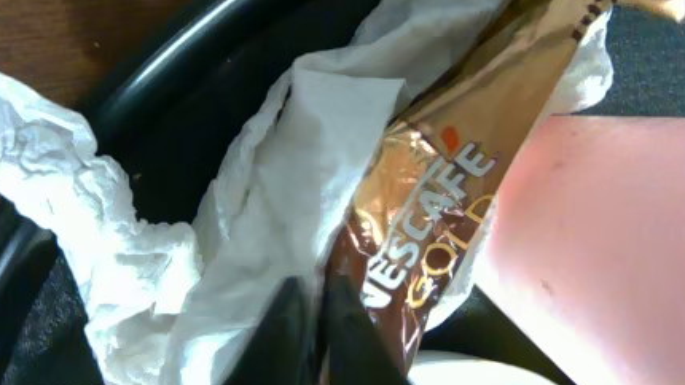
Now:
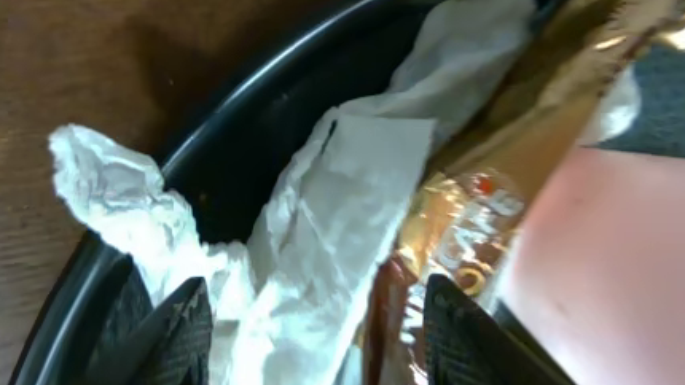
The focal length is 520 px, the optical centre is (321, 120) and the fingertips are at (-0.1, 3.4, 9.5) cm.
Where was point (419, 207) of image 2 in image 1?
[378, 162]
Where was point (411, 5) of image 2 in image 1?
out of view
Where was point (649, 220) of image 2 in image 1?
[638, 181]
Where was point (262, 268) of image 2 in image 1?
[209, 253]
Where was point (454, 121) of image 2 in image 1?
[423, 83]
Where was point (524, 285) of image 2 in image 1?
[502, 263]
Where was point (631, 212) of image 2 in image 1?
[617, 174]
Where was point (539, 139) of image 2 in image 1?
[511, 85]
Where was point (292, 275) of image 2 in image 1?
[242, 257]
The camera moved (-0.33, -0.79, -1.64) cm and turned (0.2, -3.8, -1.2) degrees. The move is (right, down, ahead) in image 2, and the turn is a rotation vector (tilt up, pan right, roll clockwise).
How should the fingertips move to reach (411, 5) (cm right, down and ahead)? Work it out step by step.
Same point in image 1: out of view, so can't triangulate
Estimated depth ≈ 14.3 cm
Right of the camera = (x − centre x) × depth / focal length = (411 − 321) × 14.3 / 520 = 2.5 cm
Down from the camera = (y − centre y) × depth / focal length = (5 − 120) × 14.3 / 520 = -3.2 cm
Offset = (right, down, depth) − fingertips = (2.5, -3.2, 14.3) − (-0.1, 3.4, 9.5) = (2.6, -6.6, 4.8) cm
Between the fingers? no
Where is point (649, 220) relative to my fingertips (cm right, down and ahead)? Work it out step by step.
Same point in image 1: (638, 181)
Lens distortion: small
With the camera's turn undone = (638, 181) rotated by (-0.2, 3.8, 1.2) degrees = (686, 193)
Disparity in x = 686 − 649 = 37 px
Pixels from centre = 686 − 321 = 365 px
Depth = (focal length × move right − pixels from centre × move ahead) / disparity = (520 × (-0.33) − 365 × (-1.64)) / 37 = (-171.6 − (-598.6)) / 37 = 427 / 37 = 11.5 cm
Right of the camera = (x − centre x) × depth / focal length = (649 − 321) × 11.5 / 520 = 7.3 cm
Down from the camera = (y − centre y) × depth / focal length = (220 − 120) × 11.5 / 520 = 2.2 cm
Offset = (right, down, depth) − fingertips = (7.3, 2.2, 11.5) − (-0.1, 3.4, 9.5) = (7.4, -1.2, 2.0) cm
Between the fingers? no
